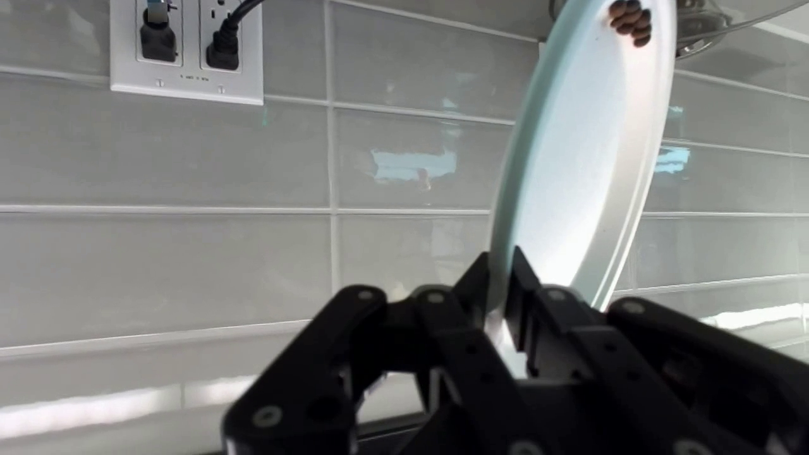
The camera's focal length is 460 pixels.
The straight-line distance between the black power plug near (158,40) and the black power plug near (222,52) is 5 cm.
